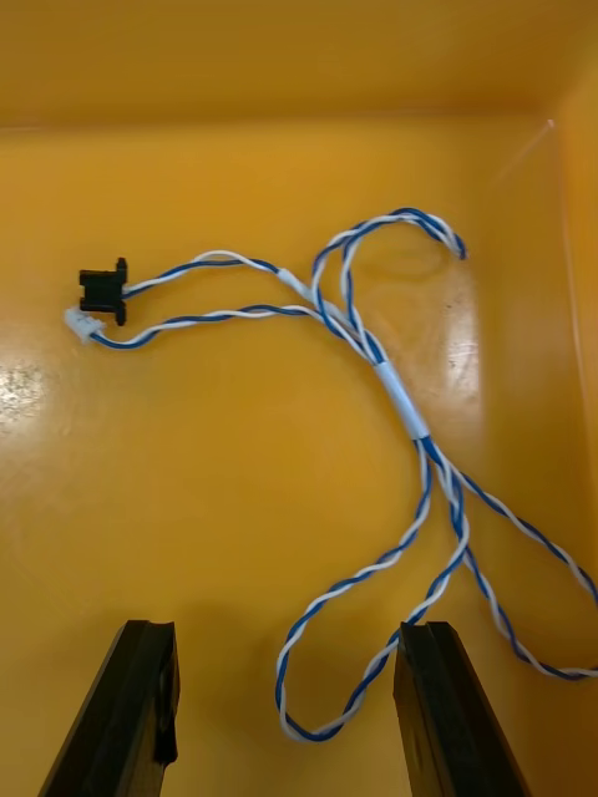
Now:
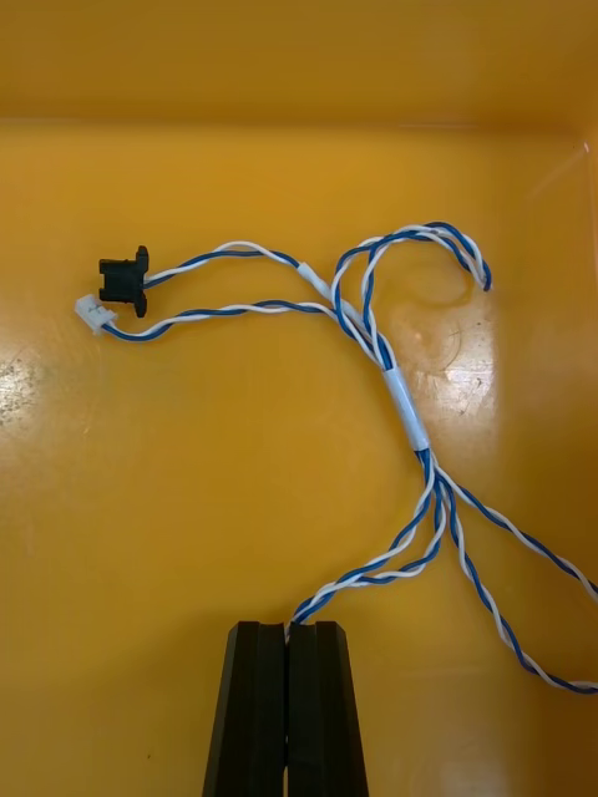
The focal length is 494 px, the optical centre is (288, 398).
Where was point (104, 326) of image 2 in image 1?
[92, 335]
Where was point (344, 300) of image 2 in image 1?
[327, 301]
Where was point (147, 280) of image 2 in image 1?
[127, 291]
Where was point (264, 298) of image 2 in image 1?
[248, 303]
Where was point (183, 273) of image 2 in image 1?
[163, 283]
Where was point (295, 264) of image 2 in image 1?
[275, 270]
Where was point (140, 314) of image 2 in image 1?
[120, 323]
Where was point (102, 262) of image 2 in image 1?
[83, 273]
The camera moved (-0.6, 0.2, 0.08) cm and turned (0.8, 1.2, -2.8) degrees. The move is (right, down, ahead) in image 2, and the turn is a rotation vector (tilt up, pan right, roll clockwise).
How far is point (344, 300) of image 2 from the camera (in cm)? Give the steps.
Match in image 1: (327, 301)
Lens distortion: small
Without the rotation = (327, 301) rotated by (-0.8, -1.2, 2.8) degrees = (321, 310)
Parallax in x = 321 - 344 = -23 px
Pixels from centre = 321 - 288 = 33 px
Depth = (focal length * move right - pixels from centre * move ahead) / parallax = (494 * (-0.6) - 33 * 0.08) / (-23) = (-296.4 - 2.64) / (-23) = -299.04 / (-23) = 13.0 cm
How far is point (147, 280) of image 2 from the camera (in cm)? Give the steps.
Match in image 1: (127, 291)
Lens distortion: small
Without the rotation = (127, 291) rotated by (-0.8, -1.2, 2.8) degrees = (121, 289)
Parallax in x = 121 - 147 = -26 px
Pixels from centre = 121 - 288 = -167 px
Depth = (focal length * move right - pixels from centre * move ahead) / parallax = (494 * (-0.6) - (-167) * 0.08) / (-26) = (-296.4 - (-13.36)) / (-26) = -283.04 / (-26) = 10.9 cm
